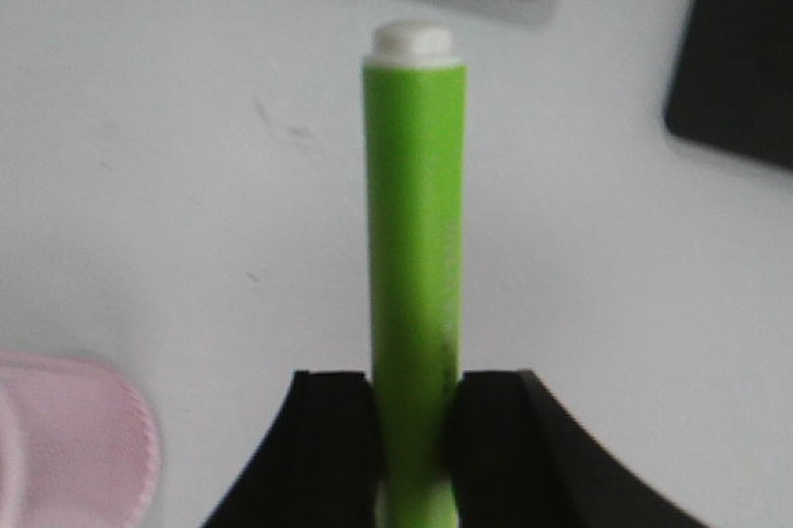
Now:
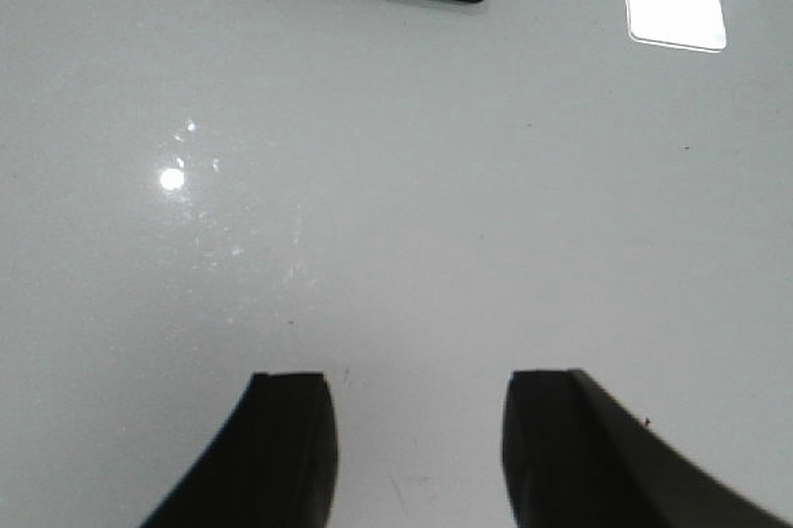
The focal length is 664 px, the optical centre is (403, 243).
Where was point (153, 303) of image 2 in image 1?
out of view
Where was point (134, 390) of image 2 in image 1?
out of view
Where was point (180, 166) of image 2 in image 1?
hidden
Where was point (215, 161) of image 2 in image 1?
hidden
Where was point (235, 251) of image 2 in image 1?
out of view
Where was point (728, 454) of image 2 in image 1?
out of view
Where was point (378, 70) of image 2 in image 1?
out of view
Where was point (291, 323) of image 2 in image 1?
out of view
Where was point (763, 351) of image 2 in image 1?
out of view
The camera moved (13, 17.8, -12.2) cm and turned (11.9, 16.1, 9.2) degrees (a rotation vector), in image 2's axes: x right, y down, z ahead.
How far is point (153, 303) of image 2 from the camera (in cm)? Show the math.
In image 1: out of view, so can't triangulate
Estimated depth ~ 32.7 cm
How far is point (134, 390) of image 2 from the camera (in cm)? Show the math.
In image 1: out of view, so can't triangulate
Estimated depth ~ 30.8 cm
